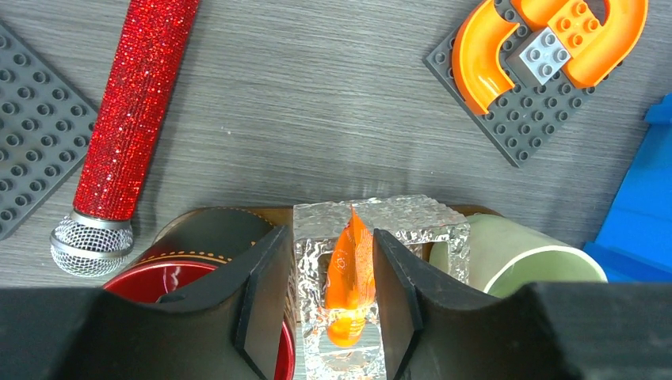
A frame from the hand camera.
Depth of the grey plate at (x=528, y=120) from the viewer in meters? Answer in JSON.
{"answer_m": 0.293}
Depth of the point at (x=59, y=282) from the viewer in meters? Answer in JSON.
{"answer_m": 0.282}
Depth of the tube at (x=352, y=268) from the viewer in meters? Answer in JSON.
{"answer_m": 0.181}
